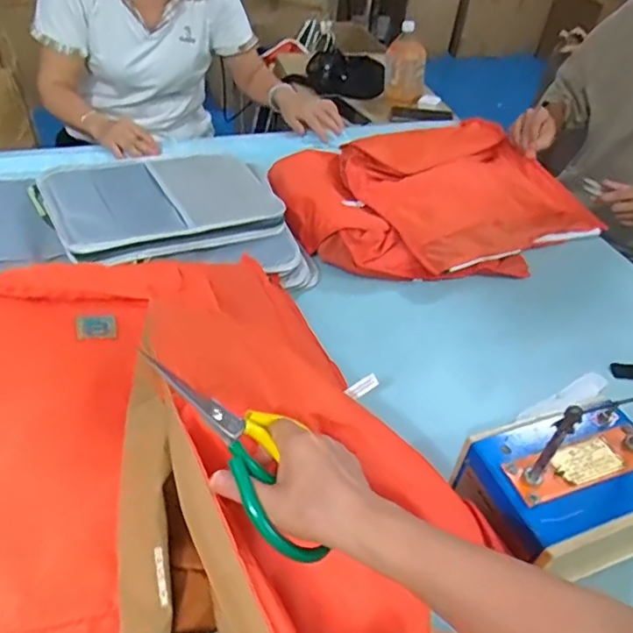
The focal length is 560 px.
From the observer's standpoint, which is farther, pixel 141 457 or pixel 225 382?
pixel 225 382

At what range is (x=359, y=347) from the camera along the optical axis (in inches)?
33.43

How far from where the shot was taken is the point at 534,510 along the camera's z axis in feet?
1.595

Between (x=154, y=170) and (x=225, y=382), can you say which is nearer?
(x=225, y=382)

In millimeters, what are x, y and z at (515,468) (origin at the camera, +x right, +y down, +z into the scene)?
(182, 139, 513)

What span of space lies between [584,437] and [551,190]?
0.634 meters

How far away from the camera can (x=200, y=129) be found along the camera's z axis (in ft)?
4.603

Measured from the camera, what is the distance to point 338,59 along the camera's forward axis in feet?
4.847

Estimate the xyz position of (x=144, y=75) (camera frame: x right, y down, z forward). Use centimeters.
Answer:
(-37.3, -52.1, 121.7)

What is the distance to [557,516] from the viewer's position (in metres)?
0.481

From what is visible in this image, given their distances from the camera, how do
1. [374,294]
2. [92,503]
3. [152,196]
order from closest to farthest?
[92,503] < [152,196] < [374,294]

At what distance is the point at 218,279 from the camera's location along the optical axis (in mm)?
646

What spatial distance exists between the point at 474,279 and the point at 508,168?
251 millimetres

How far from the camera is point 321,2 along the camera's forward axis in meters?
2.282

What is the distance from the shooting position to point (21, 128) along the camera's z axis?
1280mm

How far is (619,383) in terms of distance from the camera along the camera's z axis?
2.498ft

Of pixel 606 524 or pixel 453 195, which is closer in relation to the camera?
pixel 606 524

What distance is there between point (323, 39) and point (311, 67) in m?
0.639

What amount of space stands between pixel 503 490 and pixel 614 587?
21.9 cm

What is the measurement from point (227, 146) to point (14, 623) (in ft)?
3.116

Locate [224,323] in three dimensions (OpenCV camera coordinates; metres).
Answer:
(-0.084, 0.006, 0.512)

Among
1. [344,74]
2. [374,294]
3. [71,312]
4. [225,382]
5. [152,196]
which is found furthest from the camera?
[344,74]

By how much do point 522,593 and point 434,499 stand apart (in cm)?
15.7
